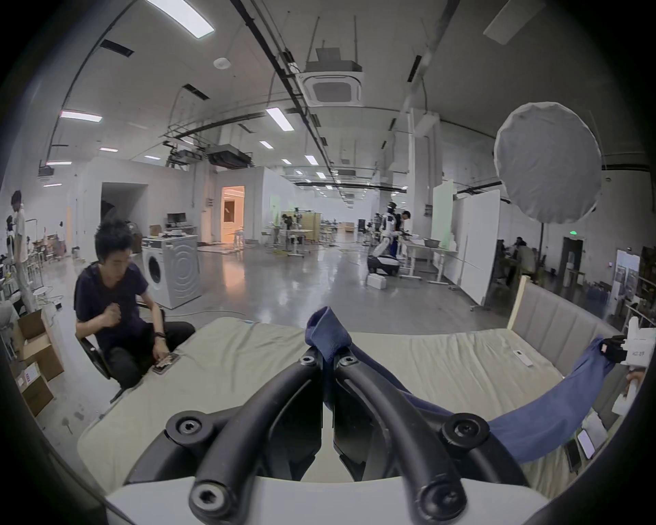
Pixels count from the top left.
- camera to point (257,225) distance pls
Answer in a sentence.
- From the lens, point (257,225) is about 6.71 m away.
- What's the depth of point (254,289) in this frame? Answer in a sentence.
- Point (254,289) sits 2.93 m from the camera.
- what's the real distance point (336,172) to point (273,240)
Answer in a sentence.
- As the crow flies, point (336,172) to point (273,240) is 3.76 m.
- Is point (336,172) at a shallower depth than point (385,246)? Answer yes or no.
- No
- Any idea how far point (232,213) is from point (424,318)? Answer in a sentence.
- The real-world distance between point (232,213) and point (424,318) is approximately 7.31 m.
